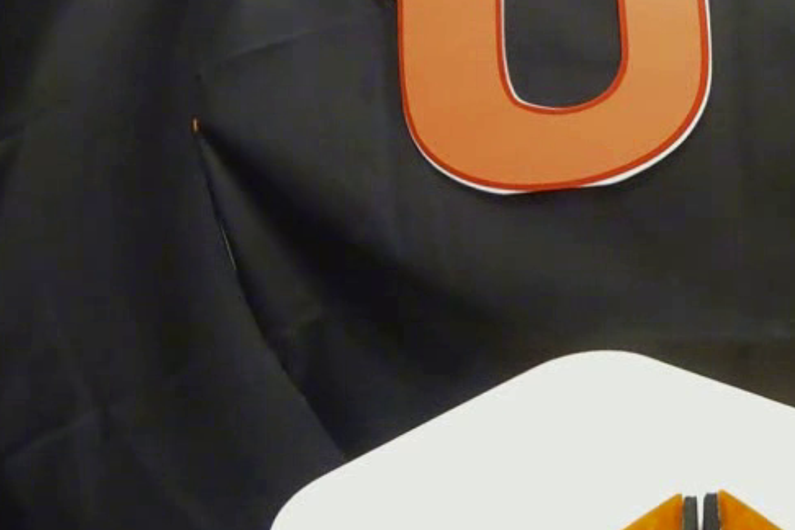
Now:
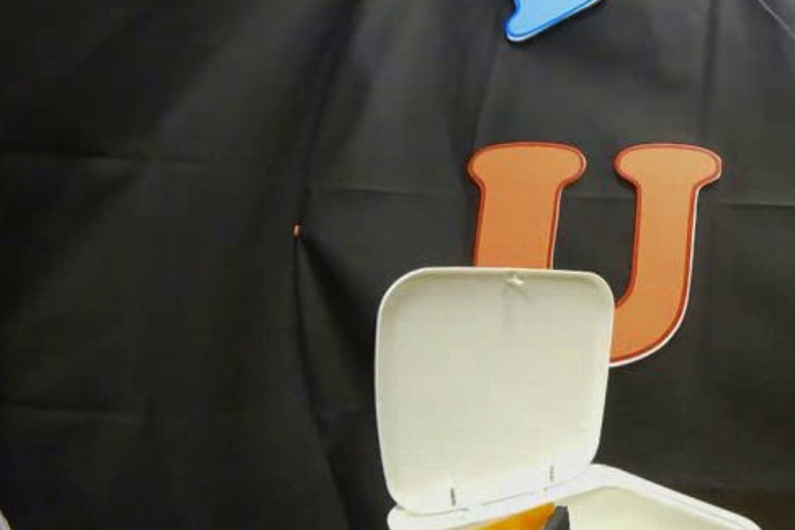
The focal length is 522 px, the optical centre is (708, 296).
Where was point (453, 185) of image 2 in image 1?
[364, 5]
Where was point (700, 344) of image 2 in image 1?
[738, 140]
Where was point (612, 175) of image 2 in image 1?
out of view
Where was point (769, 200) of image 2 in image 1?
out of view
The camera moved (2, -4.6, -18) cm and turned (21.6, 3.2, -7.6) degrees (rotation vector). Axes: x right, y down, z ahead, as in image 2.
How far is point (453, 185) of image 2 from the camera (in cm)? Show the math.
Match in image 1: (364, 5)
Lens distortion: too large to triangulate
Depth by eye ≈ 57.4 cm
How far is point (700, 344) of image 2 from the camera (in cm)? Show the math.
Match in image 1: (738, 140)
Lens distortion: too large to triangulate
Depth by eye ≈ 56.1 cm
